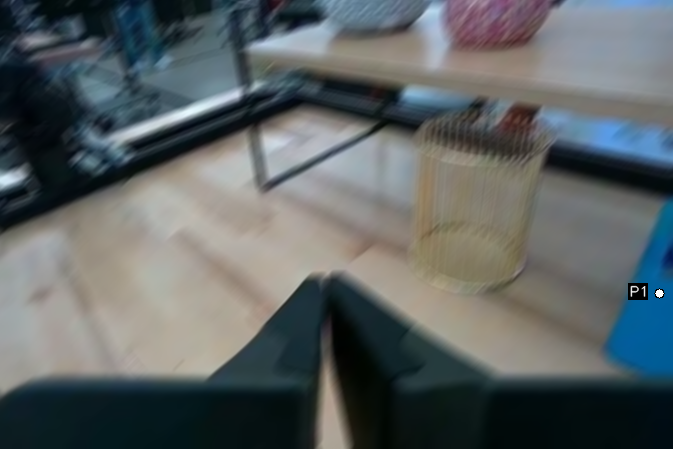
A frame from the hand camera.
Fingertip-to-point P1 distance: 193 mm.
